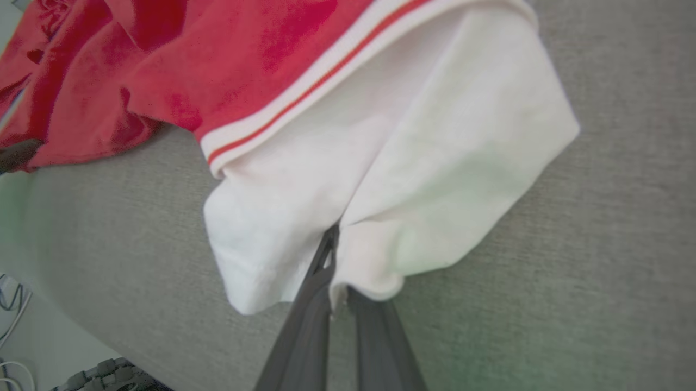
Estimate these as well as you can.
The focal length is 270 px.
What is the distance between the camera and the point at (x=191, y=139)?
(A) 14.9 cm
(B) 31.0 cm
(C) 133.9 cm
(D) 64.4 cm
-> (A) 14.9 cm
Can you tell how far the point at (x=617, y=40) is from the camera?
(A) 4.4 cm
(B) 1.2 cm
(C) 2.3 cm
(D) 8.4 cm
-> (D) 8.4 cm
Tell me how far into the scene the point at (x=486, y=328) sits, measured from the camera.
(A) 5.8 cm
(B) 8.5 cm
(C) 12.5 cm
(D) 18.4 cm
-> (B) 8.5 cm
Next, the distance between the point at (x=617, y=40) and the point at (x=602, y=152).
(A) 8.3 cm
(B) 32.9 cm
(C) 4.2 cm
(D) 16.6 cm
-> (C) 4.2 cm
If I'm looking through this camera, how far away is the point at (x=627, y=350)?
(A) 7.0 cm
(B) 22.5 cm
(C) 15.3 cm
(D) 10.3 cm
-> (A) 7.0 cm
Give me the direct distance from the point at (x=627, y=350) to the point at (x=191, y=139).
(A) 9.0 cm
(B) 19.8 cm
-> (B) 19.8 cm
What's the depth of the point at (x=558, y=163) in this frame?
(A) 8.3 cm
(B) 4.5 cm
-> (A) 8.3 cm
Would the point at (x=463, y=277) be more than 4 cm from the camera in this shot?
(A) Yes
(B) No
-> (A) Yes
